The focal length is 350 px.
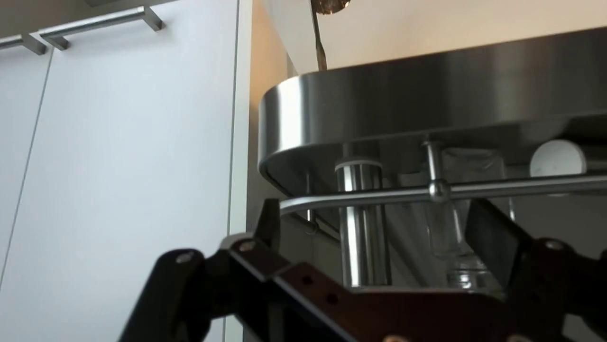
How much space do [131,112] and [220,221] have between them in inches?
7.84

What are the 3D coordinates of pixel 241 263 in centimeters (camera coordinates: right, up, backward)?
(-2.0, -2.8, -10.7)

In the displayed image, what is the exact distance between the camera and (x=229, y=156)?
392mm

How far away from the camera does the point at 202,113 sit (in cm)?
41.8

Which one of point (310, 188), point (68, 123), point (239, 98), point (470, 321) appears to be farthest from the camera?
point (68, 123)

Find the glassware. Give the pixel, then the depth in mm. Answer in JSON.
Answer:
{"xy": [446, 231], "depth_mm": 205}

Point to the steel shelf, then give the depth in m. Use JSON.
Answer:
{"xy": [427, 100], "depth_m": 0.195}

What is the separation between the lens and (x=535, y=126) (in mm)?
189

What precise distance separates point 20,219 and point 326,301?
50.1cm

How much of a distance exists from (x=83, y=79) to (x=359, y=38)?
0.550m

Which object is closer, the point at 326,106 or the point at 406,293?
the point at 406,293

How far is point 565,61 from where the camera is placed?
18.3 cm

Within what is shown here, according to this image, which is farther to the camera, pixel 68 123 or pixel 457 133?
pixel 68 123

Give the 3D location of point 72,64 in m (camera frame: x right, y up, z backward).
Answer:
(-0.333, 0.154, -0.497)

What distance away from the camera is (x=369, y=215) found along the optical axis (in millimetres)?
224

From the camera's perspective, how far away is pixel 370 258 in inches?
8.55

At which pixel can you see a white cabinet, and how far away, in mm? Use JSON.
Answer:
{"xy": [123, 156], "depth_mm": 426}

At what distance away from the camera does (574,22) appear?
0.685 m

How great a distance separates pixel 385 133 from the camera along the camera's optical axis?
19.7 cm

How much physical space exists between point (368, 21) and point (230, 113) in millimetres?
521

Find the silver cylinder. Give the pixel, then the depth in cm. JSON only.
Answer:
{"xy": [364, 237], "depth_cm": 22.1}
